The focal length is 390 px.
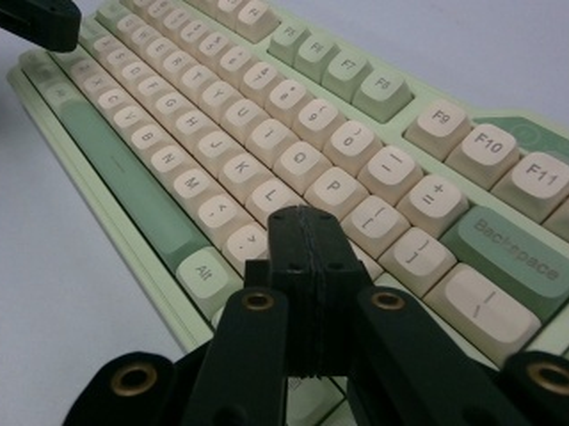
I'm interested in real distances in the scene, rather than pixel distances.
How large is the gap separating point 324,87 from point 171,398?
0.502 ft

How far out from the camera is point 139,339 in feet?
0.503

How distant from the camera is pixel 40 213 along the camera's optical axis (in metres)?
0.196

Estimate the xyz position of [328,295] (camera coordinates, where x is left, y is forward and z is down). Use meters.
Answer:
(-0.008, 0.072, 0.015)

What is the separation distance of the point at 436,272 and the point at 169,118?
0.431 feet

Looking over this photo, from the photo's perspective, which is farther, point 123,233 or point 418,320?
point 123,233

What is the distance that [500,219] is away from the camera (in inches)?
4.90

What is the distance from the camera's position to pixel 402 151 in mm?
143

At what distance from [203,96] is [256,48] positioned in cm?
4.2

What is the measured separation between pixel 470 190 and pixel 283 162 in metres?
0.068

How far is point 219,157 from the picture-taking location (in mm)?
160

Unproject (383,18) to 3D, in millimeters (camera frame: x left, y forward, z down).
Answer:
(-61, 244, -122)

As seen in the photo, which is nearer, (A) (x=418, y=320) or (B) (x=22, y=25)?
(A) (x=418, y=320)

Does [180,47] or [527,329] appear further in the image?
[180,47]

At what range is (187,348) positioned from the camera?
0.129 m

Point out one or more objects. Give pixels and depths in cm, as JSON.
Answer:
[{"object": "keys", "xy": [351, 213], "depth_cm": 13.8}]

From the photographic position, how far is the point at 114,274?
17.1 cm

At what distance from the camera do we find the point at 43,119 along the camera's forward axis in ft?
0.661
